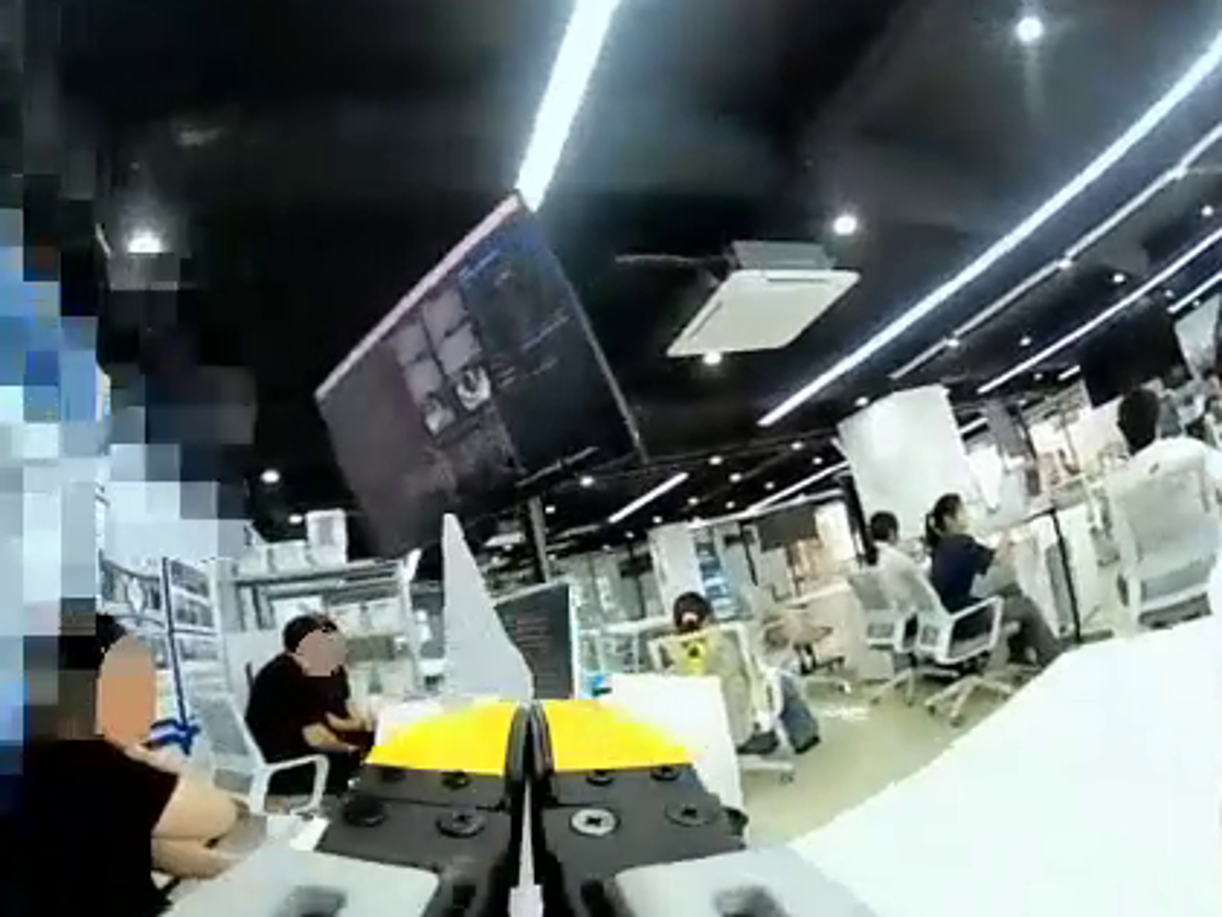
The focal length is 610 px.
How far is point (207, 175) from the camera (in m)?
2.093
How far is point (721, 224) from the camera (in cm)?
299.8
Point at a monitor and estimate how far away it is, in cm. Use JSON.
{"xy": [480, 390], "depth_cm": 82.4}
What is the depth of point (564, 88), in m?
1.698
